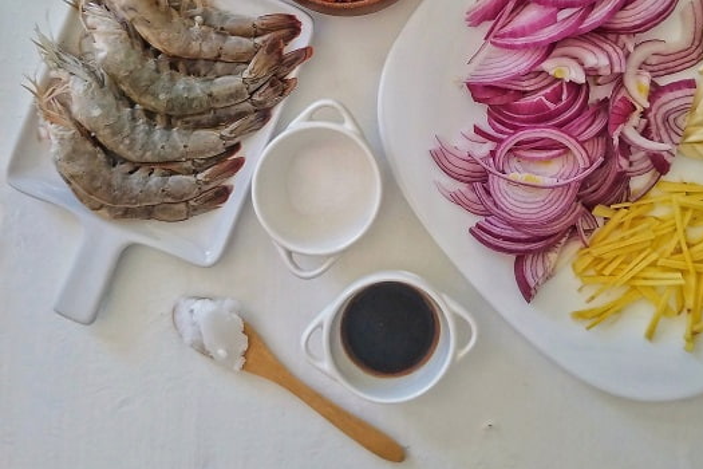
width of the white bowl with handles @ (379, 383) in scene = 10 cm
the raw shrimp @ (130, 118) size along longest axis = 12 cm
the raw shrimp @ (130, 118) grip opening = 3 cm
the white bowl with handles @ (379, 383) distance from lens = 69 cm
